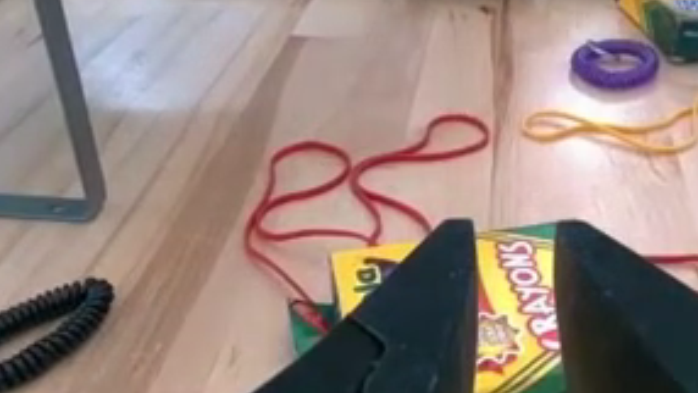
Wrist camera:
viewer distance to the spot at pixel (262, 84):
47.0 centimeters
depth of the spot at pixel (184, 259):
34.2 centimeters
distance from camera to the spot at pixel (377, 106):
43.9 centimeters
the spot at pixel (447, 328) camera distance:
7.4 centimeters
farthest of the spot at pixel (608, 286) and the spot at pixel (420, 184):
The spot at pixel (420, 184)
